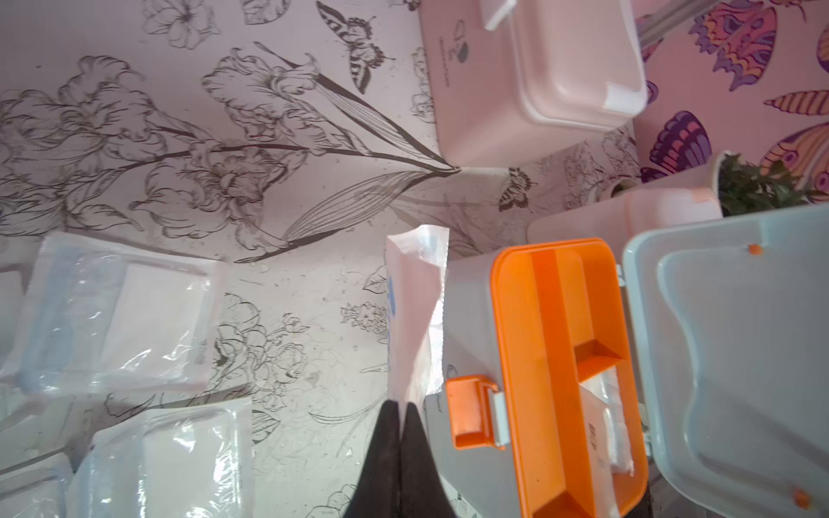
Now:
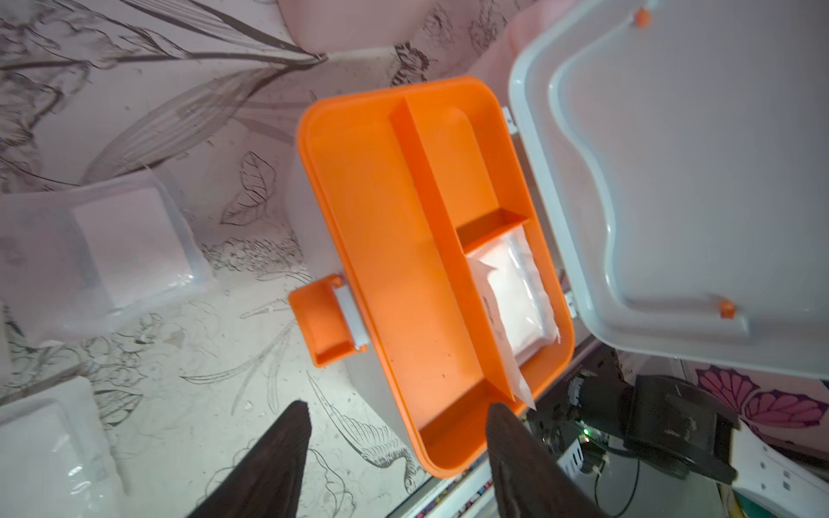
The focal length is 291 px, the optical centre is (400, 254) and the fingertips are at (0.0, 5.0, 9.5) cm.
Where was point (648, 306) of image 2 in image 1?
[721, 469]
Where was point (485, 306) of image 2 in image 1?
[590, 432]
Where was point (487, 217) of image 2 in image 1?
[585, 346]
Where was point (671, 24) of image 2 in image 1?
[780, 260]
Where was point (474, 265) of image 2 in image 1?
[584, 393]
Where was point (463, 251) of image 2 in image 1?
[577, 379]
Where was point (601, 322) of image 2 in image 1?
[673, 468]
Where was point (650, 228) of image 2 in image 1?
[735, 404]
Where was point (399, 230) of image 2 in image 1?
[526, 346]
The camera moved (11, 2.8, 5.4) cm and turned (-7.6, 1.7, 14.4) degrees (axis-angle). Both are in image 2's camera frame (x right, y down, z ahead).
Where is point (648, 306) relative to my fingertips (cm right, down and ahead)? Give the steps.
Same point in image 1: (721, 469)
Lens distortion: small
With the camera's turn undone = (721, 469) rotated by (7.6, -1.7, -14.4) degrees = (717, 335)
Disparity in x = 717 - 648 = 69 px
Pixels from centre = 717 - 400 = 317 px
Depth = (focal length · move right - pixels from centre · move ahead) / disparity = (291 · 11 - 317 · 5.4) / 69 = (3201 - 1711.8) / 69 = 1489.2 / 69 = 21.6 cm
Right of the camera ≈ 18.5 cm
Down from the camera ≈ 3.7 cm
Offset = (right, down, depth) - fingertips = (18.5, 3.7, 21.6) - (0.0, 5.0, 9.5) = (18.5, -1.3, 12.1) cm
Between the fingers? no
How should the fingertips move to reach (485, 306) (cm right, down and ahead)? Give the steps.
Same point in image 1: (590, 432)
Lens distortion: small
With the camera's turn undone = (590, 432) rotated by (7.6, -1.7, -14.4) degrees = (598, 334)
Disparity in x = 598 - 485 = 113 px
Pixels from centre = 598 - 400 = 198 px
Depth = (focal length · move right - pixels from centre · move ahead) / disparity = (291 · 11 - 198 · 5.4) / 113 = (3201 - 1069.2) / 113 = 2131.8 / 113 = 18.9 cm
Right of the camera ≈ 5.5 cm
Down from the camera ≈ 3.2 cm
Offset = (right, down, depth) - fingertips = (5.5, 3.2, 18.9) - (0.0, 5.0, 9.5) = (5.5, -1.8, 9.4) cm
Between the fingers? no
